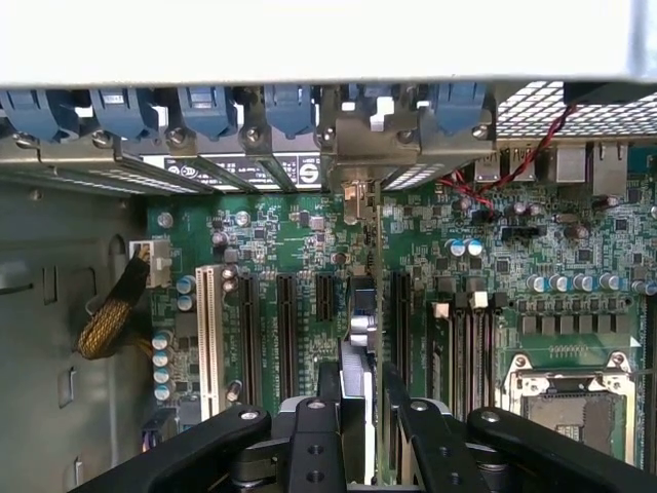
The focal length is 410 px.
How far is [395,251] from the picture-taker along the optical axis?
22.0 cm

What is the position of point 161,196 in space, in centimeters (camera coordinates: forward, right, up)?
(21.7, -8.9, 2.9)

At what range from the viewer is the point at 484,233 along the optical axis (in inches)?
8.67

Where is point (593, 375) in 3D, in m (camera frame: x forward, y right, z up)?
(0.218, 0.146, -0.068)

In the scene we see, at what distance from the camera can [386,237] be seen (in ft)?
0.722

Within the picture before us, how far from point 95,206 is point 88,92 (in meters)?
0.097

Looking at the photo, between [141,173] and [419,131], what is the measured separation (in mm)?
90

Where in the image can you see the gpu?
(359, 319)

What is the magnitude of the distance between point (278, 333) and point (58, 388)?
101mm

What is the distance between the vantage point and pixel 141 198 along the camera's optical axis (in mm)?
218

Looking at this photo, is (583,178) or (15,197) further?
(583,178)

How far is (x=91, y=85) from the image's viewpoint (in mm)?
67

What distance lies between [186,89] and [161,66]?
0.028m

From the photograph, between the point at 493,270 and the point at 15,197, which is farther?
the point at 493,270

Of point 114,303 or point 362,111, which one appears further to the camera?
point 114,303

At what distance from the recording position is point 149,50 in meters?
0.065

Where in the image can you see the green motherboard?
(554,248)

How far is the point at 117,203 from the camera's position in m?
0.201

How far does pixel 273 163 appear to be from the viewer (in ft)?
0.413
